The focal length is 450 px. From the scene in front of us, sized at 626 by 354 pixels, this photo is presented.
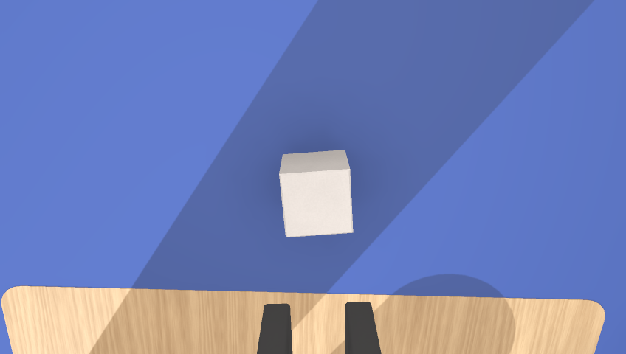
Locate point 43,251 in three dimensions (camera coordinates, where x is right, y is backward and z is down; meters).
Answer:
(-0.149, -0.248, 0.041)

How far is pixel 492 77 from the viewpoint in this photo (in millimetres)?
218

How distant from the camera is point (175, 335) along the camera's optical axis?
267 millimetres

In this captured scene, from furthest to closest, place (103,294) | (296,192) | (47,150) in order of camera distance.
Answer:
1. (103,294)
2. (47,150)
3. (296,192)

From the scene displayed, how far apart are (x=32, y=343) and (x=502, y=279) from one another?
278 mm

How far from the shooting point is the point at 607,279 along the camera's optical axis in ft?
0.844

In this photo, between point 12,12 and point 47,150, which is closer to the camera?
point 12,12

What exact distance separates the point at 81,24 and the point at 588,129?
0.825 ft

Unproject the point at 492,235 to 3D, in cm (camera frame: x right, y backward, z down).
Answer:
(9.8, -24.7, 3.2)

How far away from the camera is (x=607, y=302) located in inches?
10.33

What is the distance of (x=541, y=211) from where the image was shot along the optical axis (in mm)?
242

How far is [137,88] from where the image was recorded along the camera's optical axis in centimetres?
21.8

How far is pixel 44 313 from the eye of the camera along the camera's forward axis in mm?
261

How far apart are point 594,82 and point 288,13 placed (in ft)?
0.499

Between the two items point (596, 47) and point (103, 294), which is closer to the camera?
point (596, 47)

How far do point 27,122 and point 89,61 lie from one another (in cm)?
4.6

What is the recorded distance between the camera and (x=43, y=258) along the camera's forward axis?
0.249 meters

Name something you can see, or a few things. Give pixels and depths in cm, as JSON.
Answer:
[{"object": "cube", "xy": [316, 193], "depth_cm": 20.3}]
